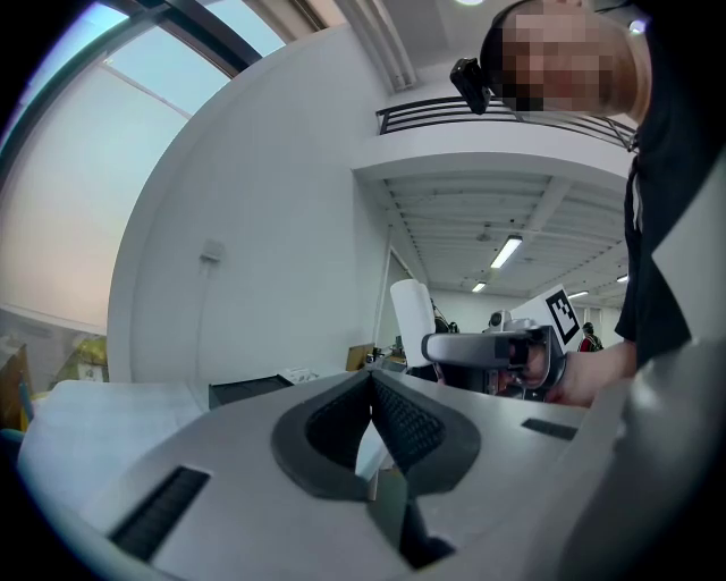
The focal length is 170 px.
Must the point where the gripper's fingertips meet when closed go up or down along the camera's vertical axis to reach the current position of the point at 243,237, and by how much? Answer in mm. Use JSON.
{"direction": "up", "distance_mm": 301}

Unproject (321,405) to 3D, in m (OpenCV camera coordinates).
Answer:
(-0.020, 0.052, 0.067)

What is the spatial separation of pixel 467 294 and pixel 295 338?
495.5 cm

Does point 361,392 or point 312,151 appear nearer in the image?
point 361,392

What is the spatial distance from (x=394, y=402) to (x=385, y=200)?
2.174 metres

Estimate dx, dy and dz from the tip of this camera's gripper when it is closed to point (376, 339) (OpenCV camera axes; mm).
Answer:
(133, 622, 2099)

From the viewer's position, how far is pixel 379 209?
79.98 inches

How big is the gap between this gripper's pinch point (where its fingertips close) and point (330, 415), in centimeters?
4.8

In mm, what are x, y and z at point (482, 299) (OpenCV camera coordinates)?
(3398, 293, 4401)

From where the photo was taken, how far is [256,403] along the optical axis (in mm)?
64

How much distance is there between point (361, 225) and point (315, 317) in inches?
40.35

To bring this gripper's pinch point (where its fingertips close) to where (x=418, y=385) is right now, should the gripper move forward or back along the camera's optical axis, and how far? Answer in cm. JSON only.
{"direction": "back", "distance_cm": 2.2}

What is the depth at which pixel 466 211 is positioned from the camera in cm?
195.7

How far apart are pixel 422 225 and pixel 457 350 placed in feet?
8.944

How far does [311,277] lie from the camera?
1.150m

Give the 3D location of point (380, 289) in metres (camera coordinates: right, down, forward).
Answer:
(0.203, 0.013, 2.276)

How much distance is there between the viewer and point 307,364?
1.175m

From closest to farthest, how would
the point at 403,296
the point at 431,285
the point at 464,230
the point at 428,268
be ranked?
the point at 403,296 < the point at 464,230 < the point at 428,268 < the point at 431,285

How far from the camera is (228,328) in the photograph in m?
0.674

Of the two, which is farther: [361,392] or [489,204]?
[489,204]

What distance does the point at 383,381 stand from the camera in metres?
0.094

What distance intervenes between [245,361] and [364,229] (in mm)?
1554

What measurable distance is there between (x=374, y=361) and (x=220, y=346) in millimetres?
1861

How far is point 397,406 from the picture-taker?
0.260 feet

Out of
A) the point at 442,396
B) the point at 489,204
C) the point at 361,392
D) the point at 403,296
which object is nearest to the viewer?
the point at 442,396

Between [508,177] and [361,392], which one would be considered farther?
[508,177]

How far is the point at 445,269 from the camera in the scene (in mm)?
3957
